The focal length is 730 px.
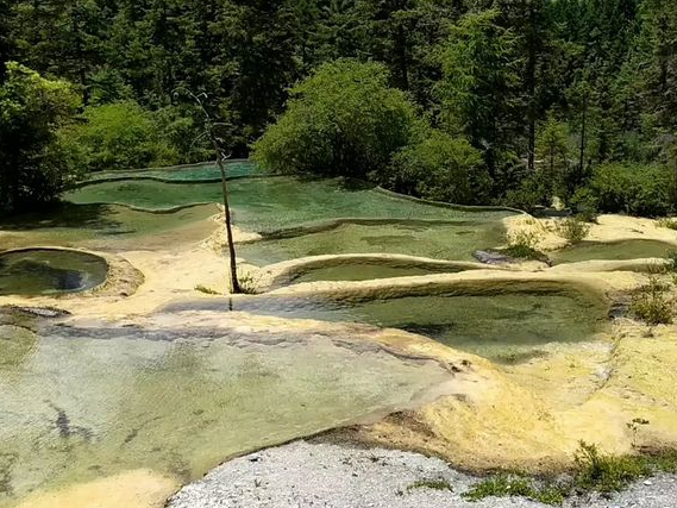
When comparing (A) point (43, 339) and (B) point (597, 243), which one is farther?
(B) point (597, 243)

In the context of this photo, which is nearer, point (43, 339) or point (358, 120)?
point (43, 339)

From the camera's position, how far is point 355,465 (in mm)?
10152

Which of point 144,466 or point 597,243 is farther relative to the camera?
point 597,243

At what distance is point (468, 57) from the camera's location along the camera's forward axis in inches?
1293

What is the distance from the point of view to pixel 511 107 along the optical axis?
34.4m

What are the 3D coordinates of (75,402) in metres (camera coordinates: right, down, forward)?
(-4.44, 2.51, 12.42)

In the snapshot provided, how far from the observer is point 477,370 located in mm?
12954

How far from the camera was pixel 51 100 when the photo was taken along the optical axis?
89.0 ft

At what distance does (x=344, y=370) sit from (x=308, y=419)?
1.68 metres

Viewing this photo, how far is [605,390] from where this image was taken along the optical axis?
12.7 metres

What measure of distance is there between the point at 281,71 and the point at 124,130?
12.5m

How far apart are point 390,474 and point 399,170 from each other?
23721mm

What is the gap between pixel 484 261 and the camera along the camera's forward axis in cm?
2054

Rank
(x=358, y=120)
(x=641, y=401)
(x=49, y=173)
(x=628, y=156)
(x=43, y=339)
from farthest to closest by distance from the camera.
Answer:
(x=628, y=156) → (x=358, y=120) → (x=49, y=173) → (x=43, y=339) → (x=641, y=401)

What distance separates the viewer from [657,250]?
71.8 ft

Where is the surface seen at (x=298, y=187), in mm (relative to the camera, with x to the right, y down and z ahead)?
(-1789, -2951, 32455)

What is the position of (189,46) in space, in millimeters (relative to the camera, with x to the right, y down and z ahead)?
(-10370, -14441, 50982)

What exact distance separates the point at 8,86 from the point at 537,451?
23089mm

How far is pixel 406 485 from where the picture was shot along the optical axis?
9656mm

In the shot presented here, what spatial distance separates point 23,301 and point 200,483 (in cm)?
852

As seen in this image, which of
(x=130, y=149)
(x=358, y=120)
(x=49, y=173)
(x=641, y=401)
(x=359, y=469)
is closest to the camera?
(x=359, y=469)

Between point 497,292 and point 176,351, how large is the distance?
7757 millimetres
